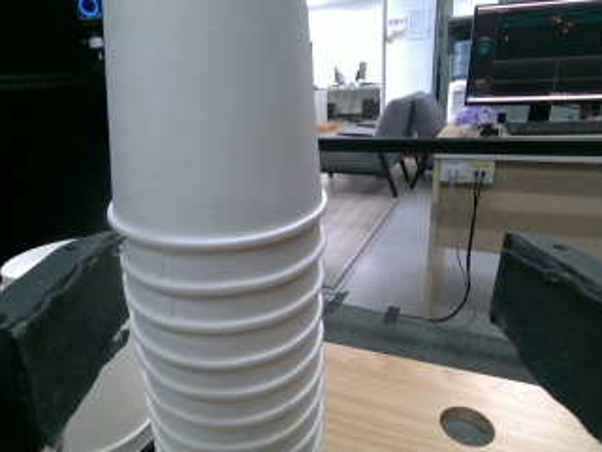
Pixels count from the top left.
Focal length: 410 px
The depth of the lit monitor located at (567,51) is 60.9 in.
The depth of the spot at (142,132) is 5.0 in.
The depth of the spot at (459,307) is 64.6 in.
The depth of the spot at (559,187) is 55.0 in.
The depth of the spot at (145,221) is 5.3 in.
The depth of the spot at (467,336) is 64.1 in.
